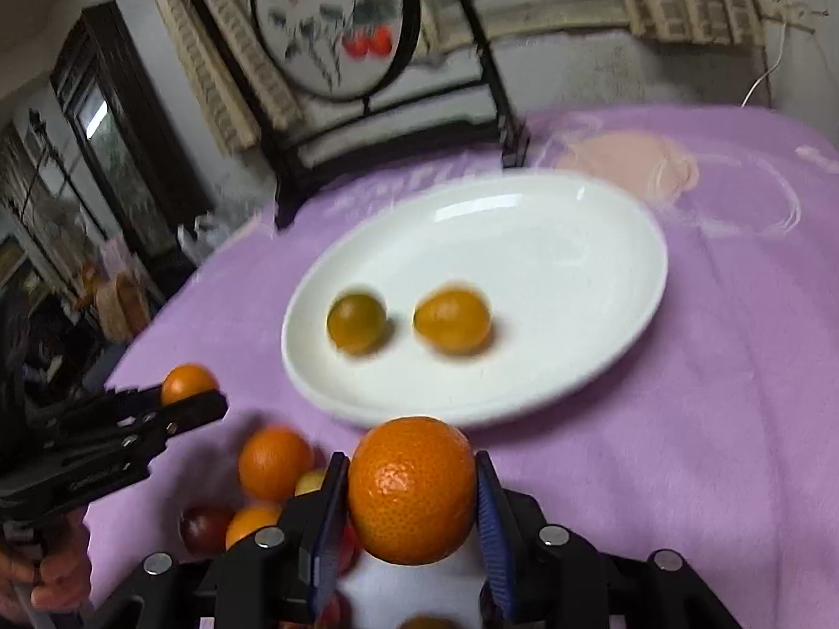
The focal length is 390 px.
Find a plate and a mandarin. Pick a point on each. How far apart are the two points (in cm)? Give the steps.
Plate: at (568, 260), depth ~ 24.4 cm
Mandarin: at (413, 466), depth ~ 10.0 cm
Difference across the image ~ 14.3 cm
Depth difference = 24.4 - 10.0 = 14.4 cm
Distance = sqrt(difference across the image**2 + depth difference**2) = sqrt(14.3**2 + 14.4**2) = 20.3 cm
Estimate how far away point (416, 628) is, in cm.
11.9
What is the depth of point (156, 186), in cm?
118.3
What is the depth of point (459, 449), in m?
0.109
